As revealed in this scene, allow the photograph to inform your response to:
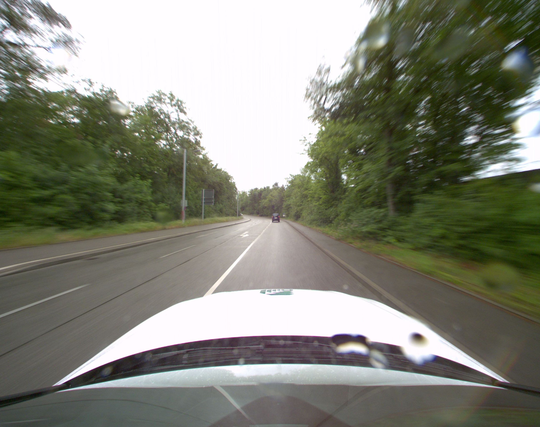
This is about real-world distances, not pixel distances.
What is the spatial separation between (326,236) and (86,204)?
14776mm

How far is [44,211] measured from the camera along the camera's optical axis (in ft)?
32.3

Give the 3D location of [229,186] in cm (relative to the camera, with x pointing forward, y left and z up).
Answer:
(5945, 1295, 764)

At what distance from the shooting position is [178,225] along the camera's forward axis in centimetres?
2102

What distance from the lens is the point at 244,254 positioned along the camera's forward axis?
7.75 m

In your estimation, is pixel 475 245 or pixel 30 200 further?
pixel 30 200

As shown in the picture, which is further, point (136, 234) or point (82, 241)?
point (136, 234)

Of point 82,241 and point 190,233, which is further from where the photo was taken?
point 190,233

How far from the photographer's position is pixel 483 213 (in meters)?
4.61

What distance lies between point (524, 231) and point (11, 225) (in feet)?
59.4

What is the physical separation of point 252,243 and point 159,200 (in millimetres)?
16262

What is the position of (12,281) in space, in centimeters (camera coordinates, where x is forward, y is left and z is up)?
(470, 607, -158)

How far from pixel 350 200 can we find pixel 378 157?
710 cm

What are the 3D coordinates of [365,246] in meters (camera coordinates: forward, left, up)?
(7.78, -3.53, -1.31)

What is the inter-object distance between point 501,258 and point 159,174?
84.9 ft

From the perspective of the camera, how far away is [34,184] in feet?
33.5

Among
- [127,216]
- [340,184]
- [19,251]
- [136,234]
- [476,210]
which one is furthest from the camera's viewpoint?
[340,184]

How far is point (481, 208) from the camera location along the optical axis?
518 centimetres

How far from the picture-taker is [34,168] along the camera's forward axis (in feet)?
33.2

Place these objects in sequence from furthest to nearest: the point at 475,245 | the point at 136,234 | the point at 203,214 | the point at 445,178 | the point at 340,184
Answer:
the point at 203,214
the point at 340,184
the point at 136,234
the point at 445,178
the point at 475,245

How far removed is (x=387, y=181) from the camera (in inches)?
360

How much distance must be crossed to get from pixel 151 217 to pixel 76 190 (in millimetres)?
8124

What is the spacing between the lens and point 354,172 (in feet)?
44.0
